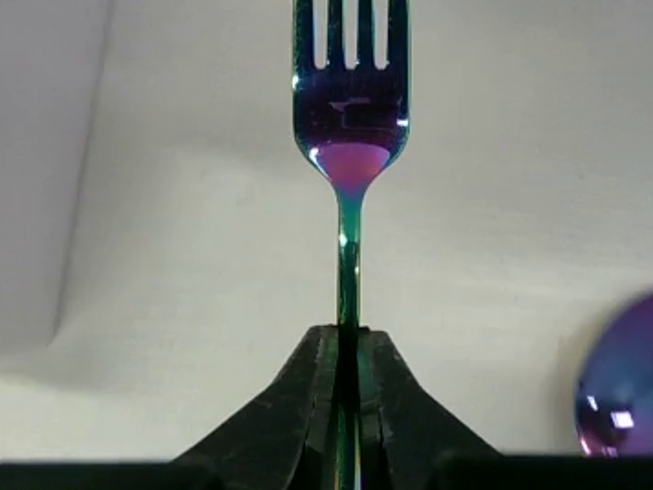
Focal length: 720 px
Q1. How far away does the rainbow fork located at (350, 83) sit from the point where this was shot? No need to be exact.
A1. 14 centimeters

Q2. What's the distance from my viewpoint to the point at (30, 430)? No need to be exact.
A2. 26 centimeters

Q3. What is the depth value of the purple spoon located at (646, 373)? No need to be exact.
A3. 23 centimeters

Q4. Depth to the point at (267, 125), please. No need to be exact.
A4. 26 centimeters

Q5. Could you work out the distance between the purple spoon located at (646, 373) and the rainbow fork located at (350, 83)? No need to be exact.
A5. 16 centimeters

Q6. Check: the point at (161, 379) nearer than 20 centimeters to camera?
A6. no

